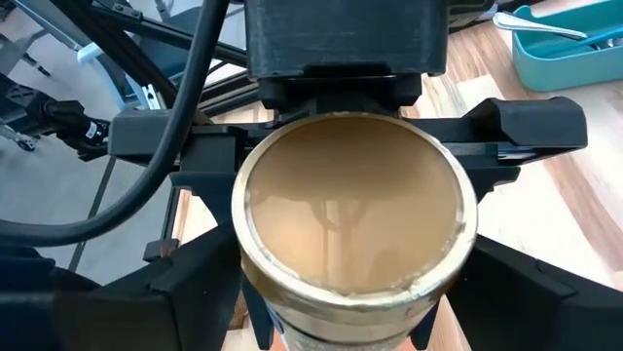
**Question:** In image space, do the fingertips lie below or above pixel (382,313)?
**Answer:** above

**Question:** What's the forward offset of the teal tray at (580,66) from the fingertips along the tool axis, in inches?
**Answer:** about 10.3in

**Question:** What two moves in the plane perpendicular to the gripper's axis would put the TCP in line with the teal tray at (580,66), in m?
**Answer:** right: 0.277m, up: 0.048m

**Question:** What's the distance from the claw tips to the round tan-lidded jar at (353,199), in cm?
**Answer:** about 3.3cm

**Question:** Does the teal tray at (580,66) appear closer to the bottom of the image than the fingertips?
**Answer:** no

